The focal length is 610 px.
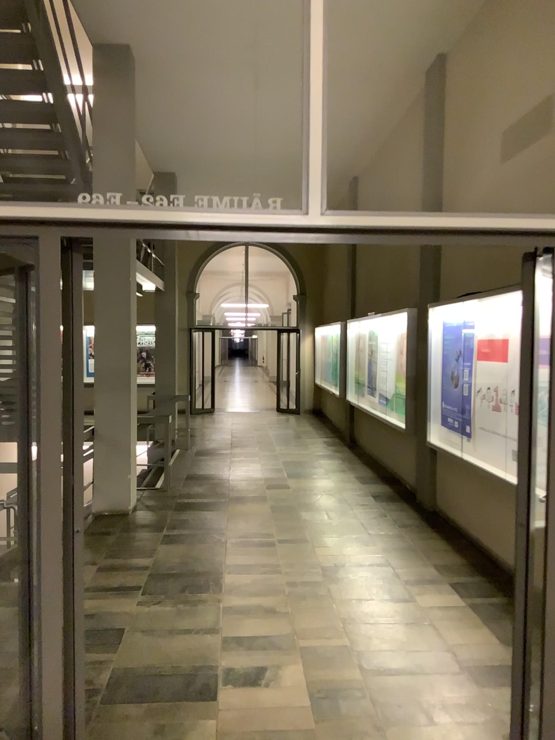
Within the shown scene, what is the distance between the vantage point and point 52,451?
2064 millimetres

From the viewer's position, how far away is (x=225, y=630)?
3.72 metres

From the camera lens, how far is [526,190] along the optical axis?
456cm

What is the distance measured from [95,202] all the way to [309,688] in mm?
2554

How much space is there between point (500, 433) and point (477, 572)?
1.09 metres

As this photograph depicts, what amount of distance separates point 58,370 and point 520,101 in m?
4.10

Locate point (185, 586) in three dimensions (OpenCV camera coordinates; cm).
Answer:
(-65, 160, 436)

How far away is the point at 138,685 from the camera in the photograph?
3.11 meters

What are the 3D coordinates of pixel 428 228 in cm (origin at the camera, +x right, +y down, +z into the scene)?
(51, -45, 206)

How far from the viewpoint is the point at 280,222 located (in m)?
2.00

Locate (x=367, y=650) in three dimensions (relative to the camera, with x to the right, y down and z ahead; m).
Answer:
(0.52, 1.65, 3.50)

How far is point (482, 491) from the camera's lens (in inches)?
194

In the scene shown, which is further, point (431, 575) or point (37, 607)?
point (431, 575)

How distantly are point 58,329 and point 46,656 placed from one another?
1063mm

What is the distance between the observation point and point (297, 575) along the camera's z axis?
180 inches

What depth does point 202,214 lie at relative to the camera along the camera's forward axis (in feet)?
6.41

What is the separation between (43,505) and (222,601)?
244 centimetres

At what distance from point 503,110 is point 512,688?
4.13 meters

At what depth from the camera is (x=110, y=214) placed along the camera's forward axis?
194 cm
